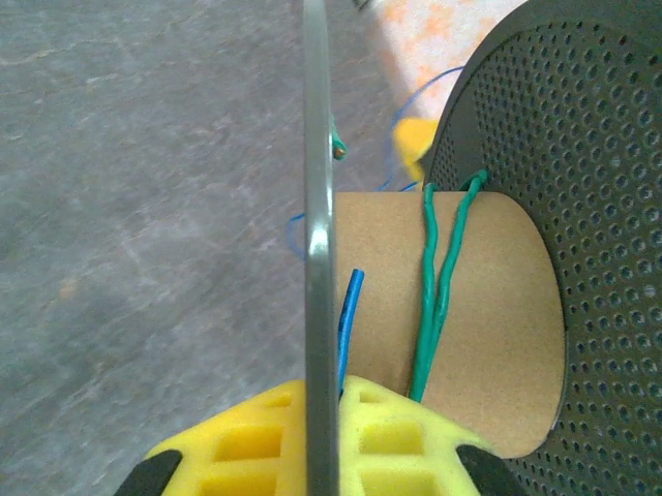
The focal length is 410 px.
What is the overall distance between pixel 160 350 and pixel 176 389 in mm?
39

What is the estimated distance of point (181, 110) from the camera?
457mm

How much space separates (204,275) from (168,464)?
38.0 centimetres

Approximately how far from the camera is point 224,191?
464 mm

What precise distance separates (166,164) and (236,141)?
3.73 inches

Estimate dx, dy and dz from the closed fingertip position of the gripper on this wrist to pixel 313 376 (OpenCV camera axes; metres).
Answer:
(-0.003, -0.017, -0.036)

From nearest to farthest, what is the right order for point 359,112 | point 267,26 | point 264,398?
point 264,398
point 267,26
point 359,112

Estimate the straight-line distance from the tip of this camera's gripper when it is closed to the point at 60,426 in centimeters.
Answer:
33.4

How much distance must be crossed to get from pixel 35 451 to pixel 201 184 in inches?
11.01

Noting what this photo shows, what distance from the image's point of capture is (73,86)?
1.292 feet

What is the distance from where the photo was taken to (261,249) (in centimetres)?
47.4

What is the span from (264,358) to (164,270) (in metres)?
0.14

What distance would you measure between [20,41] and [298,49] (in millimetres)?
341

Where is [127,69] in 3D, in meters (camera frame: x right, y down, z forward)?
(-0.212, -0.191, 0.430)

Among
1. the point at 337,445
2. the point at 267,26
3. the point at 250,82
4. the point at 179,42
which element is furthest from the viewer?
the point at 267,26

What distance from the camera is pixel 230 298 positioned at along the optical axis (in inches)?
17.20

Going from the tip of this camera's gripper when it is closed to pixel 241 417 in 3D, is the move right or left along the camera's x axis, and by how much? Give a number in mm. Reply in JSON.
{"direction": "left", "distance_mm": 17}

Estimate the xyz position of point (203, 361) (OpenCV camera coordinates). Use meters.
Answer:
(-0.122, 0.112, 0.404)

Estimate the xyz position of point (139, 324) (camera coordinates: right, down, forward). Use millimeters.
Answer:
(-174, 71, 377)

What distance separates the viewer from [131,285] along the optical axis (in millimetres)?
382

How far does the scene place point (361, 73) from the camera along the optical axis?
66.5 centimetres

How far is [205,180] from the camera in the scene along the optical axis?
453 mm

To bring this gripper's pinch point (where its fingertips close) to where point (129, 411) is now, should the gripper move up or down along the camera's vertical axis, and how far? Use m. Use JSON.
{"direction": "down", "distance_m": 0.109}

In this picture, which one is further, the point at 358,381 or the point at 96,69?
the point at 96,69

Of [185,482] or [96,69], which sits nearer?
[185,482]

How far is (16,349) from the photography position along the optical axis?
0.32 meters

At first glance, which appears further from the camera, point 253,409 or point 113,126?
point 113,126
